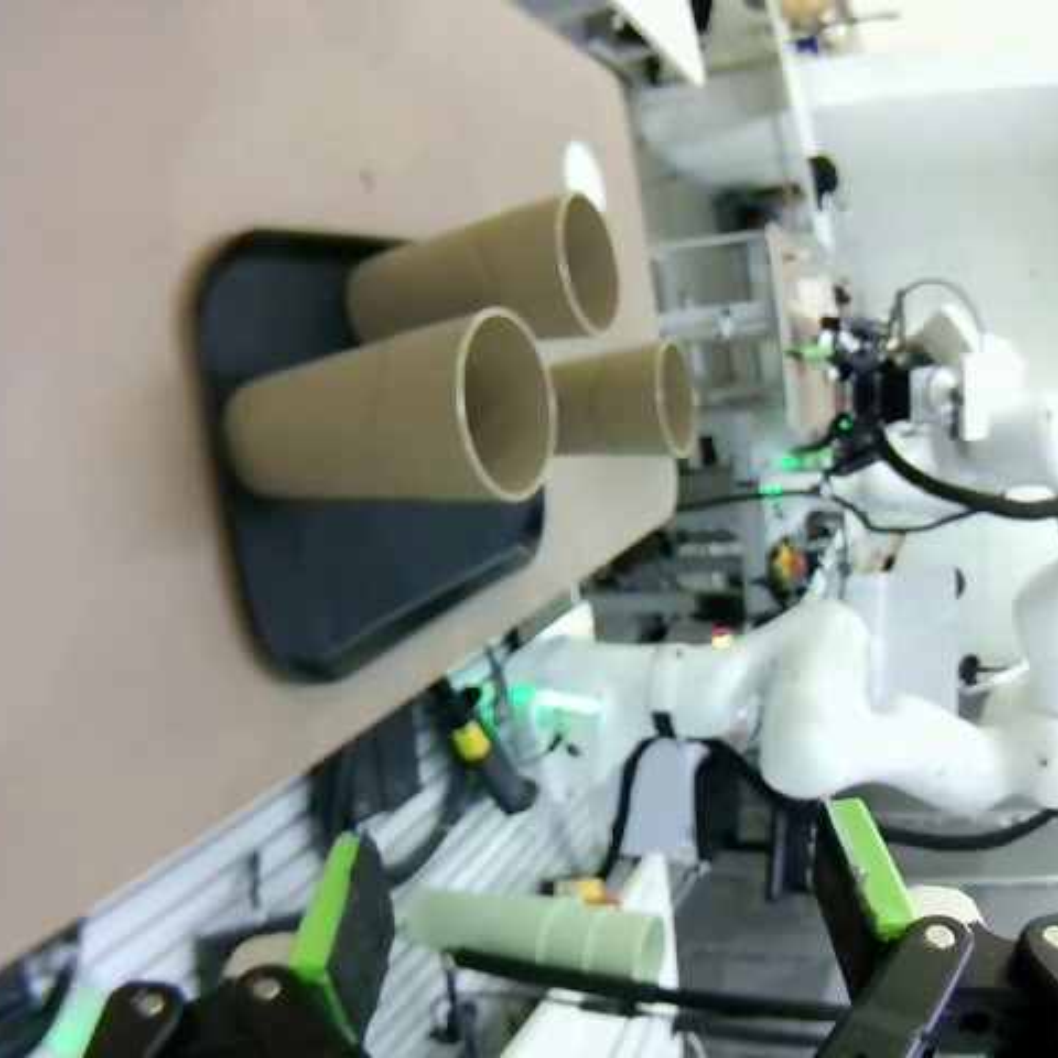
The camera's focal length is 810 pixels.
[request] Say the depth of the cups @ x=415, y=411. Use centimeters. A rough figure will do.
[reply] 33 centimeters
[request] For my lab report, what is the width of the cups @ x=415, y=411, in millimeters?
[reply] 75 millimeters
